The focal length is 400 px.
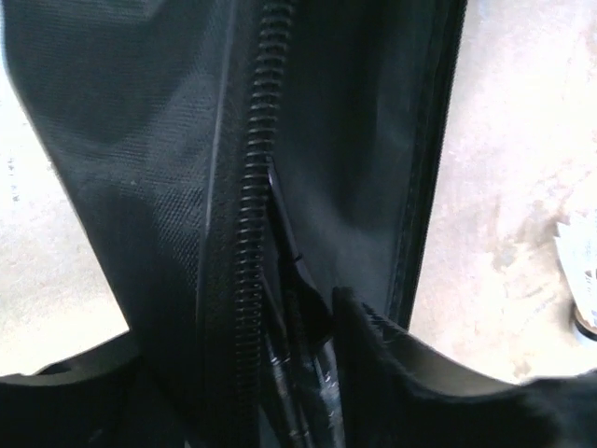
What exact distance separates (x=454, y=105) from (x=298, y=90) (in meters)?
0.074

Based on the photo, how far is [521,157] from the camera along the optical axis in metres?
0.198

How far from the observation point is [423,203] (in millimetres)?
197

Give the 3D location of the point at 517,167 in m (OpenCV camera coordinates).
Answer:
(0.110, -0.028, 0.199)

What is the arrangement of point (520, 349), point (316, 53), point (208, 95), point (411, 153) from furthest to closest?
point (520, 349), point (411, 153), point (316, 53), point (208, 95)

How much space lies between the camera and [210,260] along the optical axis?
7.9cm

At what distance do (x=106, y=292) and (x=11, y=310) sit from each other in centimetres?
4.4

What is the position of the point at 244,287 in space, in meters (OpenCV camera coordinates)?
(-0.011, 0.013, 0.081)

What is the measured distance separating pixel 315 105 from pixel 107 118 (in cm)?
10.3

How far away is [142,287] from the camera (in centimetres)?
8.8

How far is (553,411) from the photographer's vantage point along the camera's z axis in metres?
0.033

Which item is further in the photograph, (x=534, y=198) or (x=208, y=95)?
(x=534, y=198)

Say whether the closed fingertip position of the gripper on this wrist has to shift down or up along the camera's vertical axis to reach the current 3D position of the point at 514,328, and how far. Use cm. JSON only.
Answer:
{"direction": "down", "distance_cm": 3.4}

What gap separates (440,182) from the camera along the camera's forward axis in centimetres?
19.6

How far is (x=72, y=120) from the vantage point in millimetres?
94

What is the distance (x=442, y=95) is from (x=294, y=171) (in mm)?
76

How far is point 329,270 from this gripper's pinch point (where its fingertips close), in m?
0.052

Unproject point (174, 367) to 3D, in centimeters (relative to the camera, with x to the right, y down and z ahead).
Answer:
(-2.4, 2.8, 7.8)

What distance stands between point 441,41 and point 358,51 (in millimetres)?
37

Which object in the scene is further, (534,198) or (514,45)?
(534,198)

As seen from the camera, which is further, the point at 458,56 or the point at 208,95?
the point at 458,56

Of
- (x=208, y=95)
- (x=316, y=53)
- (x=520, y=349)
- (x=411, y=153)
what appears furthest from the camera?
(x=520, y=349)

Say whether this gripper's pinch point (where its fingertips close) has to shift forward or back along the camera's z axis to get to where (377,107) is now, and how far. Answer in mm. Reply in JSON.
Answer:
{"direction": "forward", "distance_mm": 32}

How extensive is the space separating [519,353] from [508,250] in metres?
0.071

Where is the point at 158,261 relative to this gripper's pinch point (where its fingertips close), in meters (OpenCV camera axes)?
(-0.022, -0.019, -0.064)

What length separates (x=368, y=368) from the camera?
0.267ft

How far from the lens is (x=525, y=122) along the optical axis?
0.632 feet
